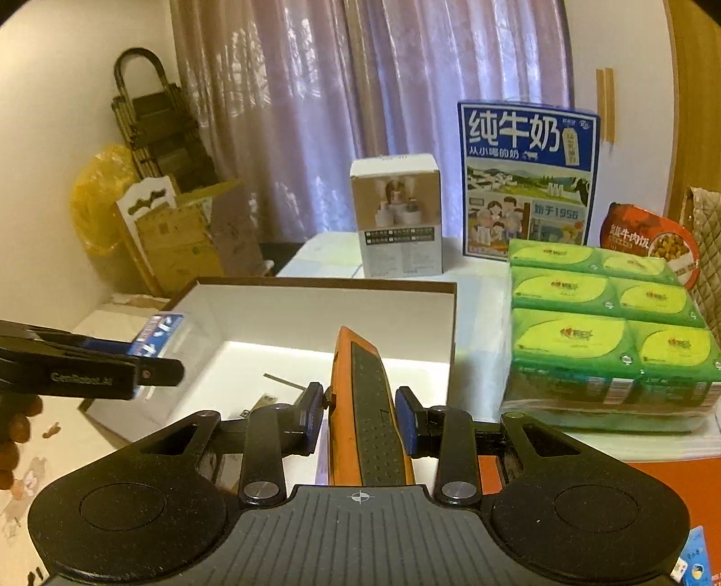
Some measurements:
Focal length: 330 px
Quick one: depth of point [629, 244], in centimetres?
approximately 45 cm
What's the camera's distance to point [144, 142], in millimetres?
approximately 1279 mm
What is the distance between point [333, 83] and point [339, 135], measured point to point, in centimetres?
approximately 25 cm
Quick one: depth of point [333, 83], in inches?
approximately 49 in
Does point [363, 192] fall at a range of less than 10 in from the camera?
no
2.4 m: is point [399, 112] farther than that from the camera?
no
